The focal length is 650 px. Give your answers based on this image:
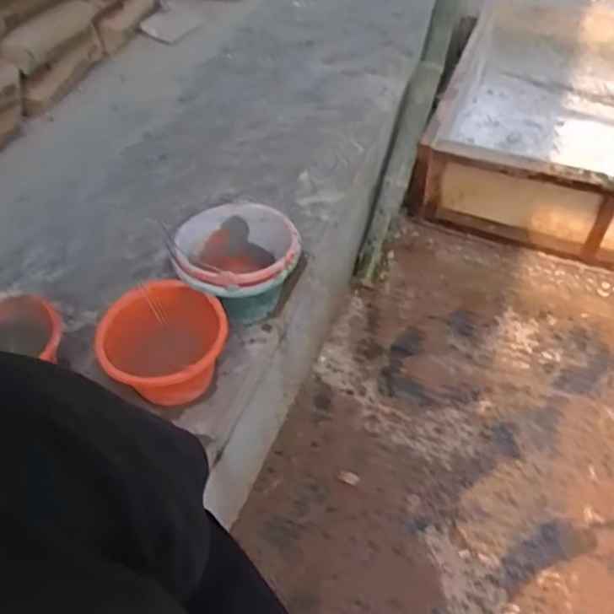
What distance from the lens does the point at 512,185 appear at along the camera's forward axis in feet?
7.754

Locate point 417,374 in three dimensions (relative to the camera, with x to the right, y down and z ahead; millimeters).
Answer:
(338, 206, 2008)

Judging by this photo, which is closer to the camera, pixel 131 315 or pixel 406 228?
pixel 131 315

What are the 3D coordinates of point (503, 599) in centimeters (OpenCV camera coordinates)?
(47.5, 70.8, 158.6)

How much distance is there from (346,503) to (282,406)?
11.89 inches

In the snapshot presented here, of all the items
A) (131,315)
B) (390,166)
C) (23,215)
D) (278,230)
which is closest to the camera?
(131,315)

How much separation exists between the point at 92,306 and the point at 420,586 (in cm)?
103.7

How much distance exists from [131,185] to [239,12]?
40.66 inches

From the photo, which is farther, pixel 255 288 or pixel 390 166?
pixel 390 166

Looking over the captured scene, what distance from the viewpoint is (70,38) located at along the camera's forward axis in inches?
78.88

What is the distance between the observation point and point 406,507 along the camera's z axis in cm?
171.8

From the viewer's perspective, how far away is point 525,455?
1824 millimetres

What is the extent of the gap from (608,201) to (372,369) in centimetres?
94.7

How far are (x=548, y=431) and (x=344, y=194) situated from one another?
89.3 cm

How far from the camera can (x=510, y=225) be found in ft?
7.887

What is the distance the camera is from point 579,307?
7.135ft

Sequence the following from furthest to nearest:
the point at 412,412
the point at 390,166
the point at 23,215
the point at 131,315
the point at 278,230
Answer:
1. the point at 390,166
2. the point at 412,412
3. the point at 23,215
4. the point at 278,230
5. the point at 131,315

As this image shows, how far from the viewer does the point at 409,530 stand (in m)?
1.686

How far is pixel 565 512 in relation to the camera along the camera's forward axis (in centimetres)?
170.7

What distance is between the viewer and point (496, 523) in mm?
1706

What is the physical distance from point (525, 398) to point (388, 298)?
1.761 feet

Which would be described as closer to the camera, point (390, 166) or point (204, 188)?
point (204, 188)

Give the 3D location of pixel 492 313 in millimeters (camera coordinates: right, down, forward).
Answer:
(608, 21, 2149)
